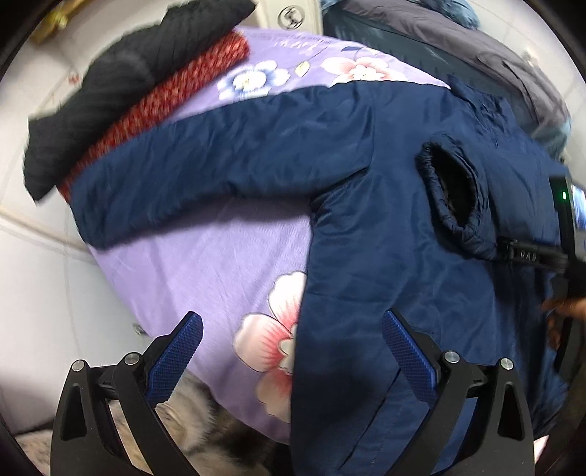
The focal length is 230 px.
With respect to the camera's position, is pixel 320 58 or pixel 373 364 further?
pixel 320 58

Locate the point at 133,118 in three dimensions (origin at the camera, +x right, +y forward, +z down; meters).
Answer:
(-0.276, 0.270, -0.219)

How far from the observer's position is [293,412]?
181mm

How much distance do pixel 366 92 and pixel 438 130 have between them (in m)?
0.12

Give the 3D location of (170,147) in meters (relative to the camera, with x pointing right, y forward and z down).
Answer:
(-0.192, 0.289, -0.152)

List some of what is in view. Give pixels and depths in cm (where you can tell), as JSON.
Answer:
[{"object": "grey garment", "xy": [468, 40]}, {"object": "folded black garment", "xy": [121, 84]}, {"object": "large navy blue padded jacket", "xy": [385, 234], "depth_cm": 21.5}, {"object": "purple floral bedsheet", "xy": [205, 264], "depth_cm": 25.5}]

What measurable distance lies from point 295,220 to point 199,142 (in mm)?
182

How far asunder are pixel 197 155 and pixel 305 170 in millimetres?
158

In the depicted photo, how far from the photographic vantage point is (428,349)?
71mm

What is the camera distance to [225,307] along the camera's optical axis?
0.783ft

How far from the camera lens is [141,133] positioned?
29.2 cm

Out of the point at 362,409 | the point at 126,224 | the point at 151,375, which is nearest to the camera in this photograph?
the point at 151,375

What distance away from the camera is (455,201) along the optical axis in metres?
0.21

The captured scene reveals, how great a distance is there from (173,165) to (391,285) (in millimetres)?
314

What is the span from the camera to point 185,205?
0.24m

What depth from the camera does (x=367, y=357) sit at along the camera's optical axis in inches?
7.16

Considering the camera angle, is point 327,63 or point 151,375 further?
point 327,63

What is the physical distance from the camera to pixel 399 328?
3.52 inches
